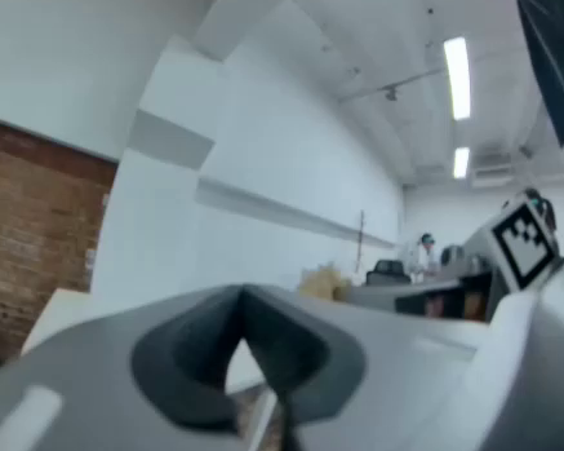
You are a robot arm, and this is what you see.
Prompt: delta depth pixel (x=400, y=63) vs pixel (x=107, y=118)?
A: 1.261 m
B: 2.419 m
C: 4.640 m
D: 0.657 m
Response: A

Prompt: How do pixel (x=112, y=299) and pixel (x=186, y=8) compare, which is closer to the camera?
A: pixel (x=186, y=8)
B: pixel (x=112, y=299)
Response: B

Prompt: depth of pixel (x=403, y=106)
A: 1.498 m
B: 2.651 m
Response: B

Prompt: Pixel (x=114, y=308) is how far from the camera?
A: 1.128 m
B: 0.586 m
Response: B

Prompt: How far does the camera sit from pixel (x=364, y=185)?
A: 2.886 m
B: 4.675 m
C: 1.782 m
Response: A

